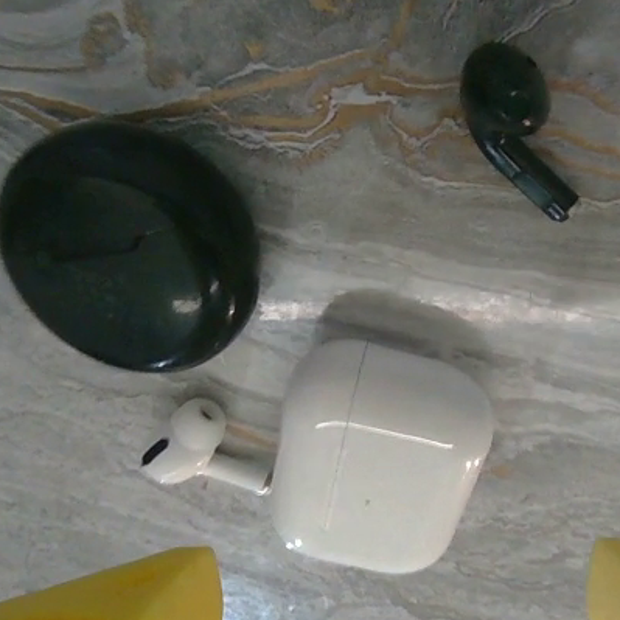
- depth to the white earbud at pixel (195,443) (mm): 143
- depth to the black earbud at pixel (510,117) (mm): 93
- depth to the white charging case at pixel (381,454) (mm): 125
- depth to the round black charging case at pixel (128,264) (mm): 109
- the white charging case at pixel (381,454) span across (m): 0.043
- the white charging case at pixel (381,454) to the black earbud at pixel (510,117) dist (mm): 69
